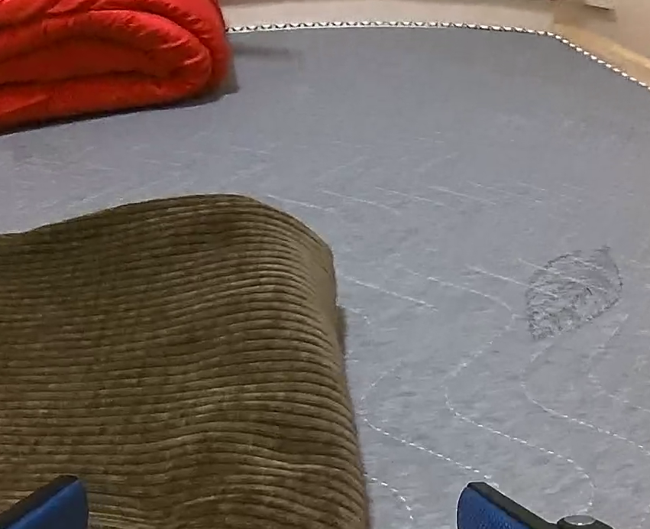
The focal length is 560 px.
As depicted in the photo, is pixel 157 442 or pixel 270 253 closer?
pixel 157 442

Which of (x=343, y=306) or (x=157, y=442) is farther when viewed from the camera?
(x=343, y=306)

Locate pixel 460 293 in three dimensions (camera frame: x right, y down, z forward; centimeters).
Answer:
(10.0, 1.9, 41.7)

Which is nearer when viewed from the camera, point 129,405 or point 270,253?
point 129,405

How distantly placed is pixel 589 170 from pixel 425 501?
49.7cm

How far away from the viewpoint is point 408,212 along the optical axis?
1.715ft

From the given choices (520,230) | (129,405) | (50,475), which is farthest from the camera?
(520,230)

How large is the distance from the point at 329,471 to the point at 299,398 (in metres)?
0.038

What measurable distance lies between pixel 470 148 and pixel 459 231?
203 millimetres

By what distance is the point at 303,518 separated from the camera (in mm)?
196

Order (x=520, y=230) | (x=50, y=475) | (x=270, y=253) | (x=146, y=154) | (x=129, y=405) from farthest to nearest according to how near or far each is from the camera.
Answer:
(x=146, y=154) → (x=520, y=230) → (x=270, y=253) → (x=129, y=405) → (x=50, y=475)

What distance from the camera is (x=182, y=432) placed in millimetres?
233

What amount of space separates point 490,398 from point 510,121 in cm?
52.7

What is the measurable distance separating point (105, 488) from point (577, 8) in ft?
5.026

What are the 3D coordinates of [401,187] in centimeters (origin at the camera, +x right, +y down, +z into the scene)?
(7.6, -7.7, 56.7)

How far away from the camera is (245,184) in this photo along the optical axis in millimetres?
581

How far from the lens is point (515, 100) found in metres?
0.836

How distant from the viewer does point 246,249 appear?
0.327 metres

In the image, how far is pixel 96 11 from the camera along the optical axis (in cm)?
70.6

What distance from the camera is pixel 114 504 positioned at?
0.199m

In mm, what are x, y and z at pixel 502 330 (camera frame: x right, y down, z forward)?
(122, 42, 380)

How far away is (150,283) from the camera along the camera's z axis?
317 millimetres

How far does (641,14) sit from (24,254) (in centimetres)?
158.6
